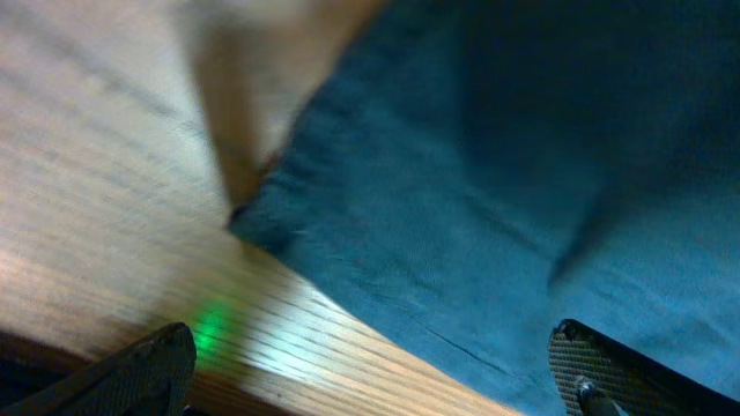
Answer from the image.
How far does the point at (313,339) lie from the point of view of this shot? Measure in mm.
approximately 142 mm

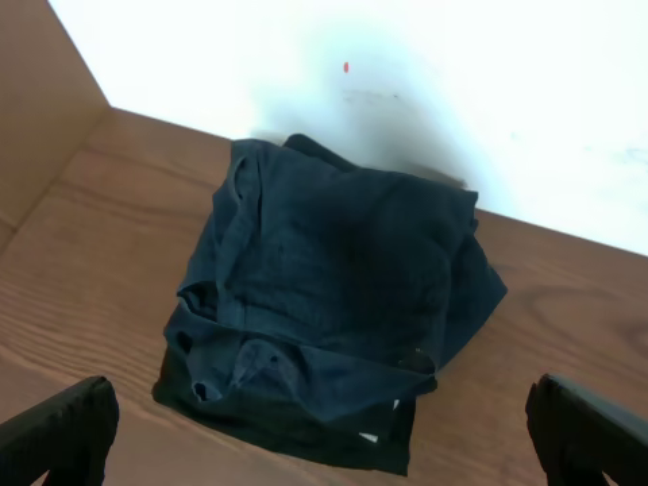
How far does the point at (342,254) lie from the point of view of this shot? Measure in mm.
approximately 413 mm

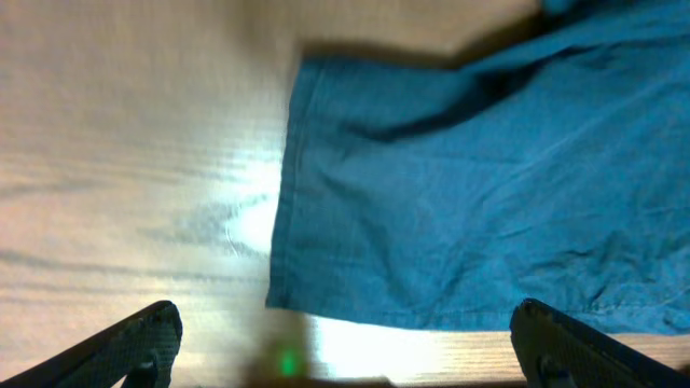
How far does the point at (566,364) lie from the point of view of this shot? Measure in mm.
approximately 74 mm

